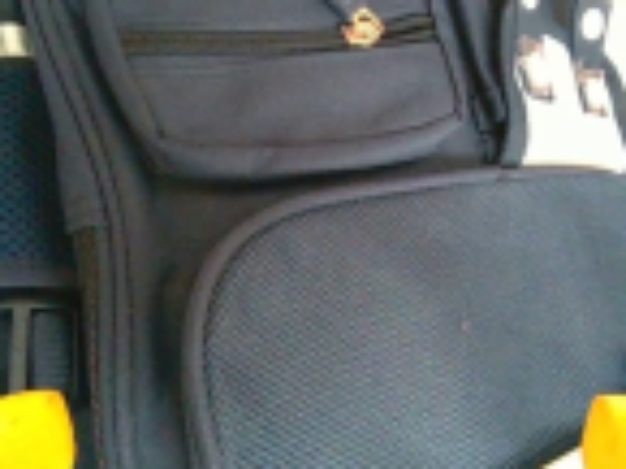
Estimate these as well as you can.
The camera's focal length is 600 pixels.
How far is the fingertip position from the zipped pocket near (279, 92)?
122 mm from the fingertips.

